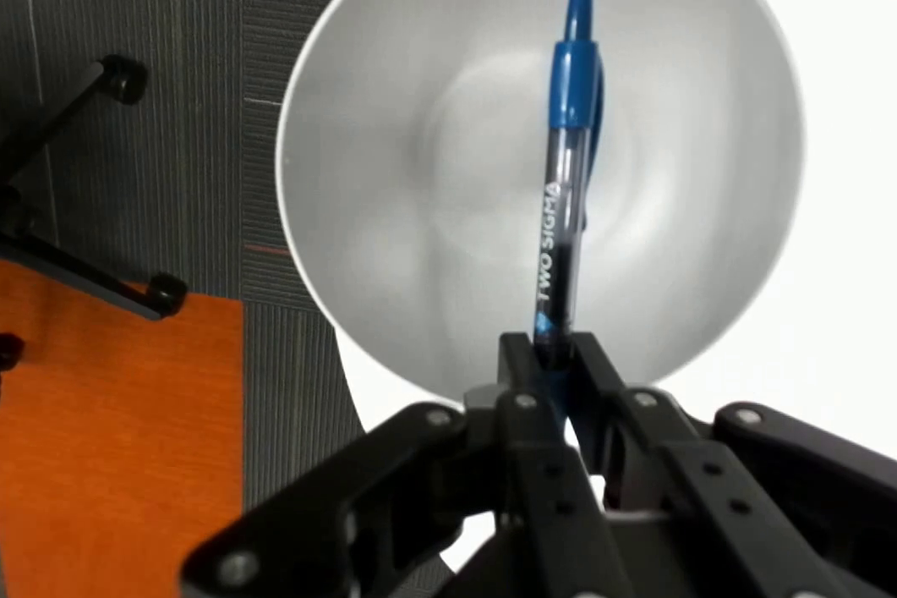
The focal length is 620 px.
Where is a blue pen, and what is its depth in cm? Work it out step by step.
Pixel: (566, 195)
Edges: (545, 182), (588, 185)
Apparent size = sqrt((588 - 545)^2 + (185 - 182)^2) = 43 px
True size ≈ 1.0 cm
Depth = focal length * true size / apparent size = 620 * 1.0 / 43 = 14.4 cm
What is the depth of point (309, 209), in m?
0.225
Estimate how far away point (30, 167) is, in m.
1.063
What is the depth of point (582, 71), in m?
0.141
